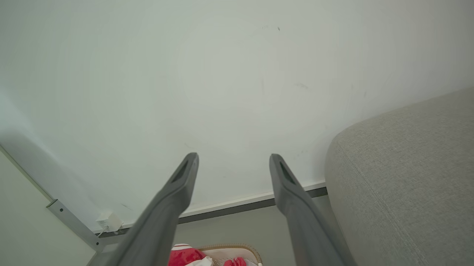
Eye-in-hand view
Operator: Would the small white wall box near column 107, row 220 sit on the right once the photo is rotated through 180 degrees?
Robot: yes
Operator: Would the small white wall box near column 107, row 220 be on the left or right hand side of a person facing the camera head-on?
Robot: right
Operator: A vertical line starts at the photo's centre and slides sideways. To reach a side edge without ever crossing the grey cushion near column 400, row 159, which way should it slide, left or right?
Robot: left
